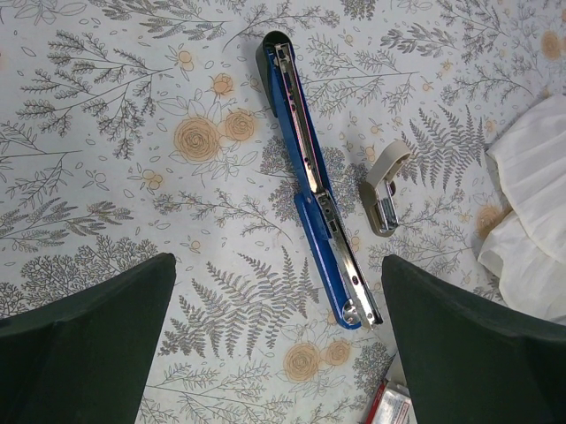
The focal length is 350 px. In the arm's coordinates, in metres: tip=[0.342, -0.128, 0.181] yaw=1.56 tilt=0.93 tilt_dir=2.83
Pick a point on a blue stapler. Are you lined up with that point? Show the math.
Blue stapler: pixel (314, 181)
Going straight down, the gripper lands at: (209, 236)
Gap right in the picture ≈ 0.088 m
Gap up in the picture ≈ 0.050 m
Picture right, in the arm's axes = (cos(yaw), sin(yaw)) = (cos(1.56), sin(1.56)) = (0.011, 1.000)
Picture up, in the arm's axes = (-sin(yaw), cos(yaw)) = (-1.000, 0.011)
Move = gap right * picture right + gap up * picture up = 0.088 * (0.011, 1.000) + 0.050 * (-1.000, 0.011) = (-0.049, 0.089) m
Goal = tip + move = (0.342, -0.128) + (-0.049, 0.089) = (0.293, -0.039) m
Distance to move = sqrt((-0.049)^2 + 0.089^2) = 0.102 m
Lined up (within 0.02 m)? 0.102 >= 0.02, so no
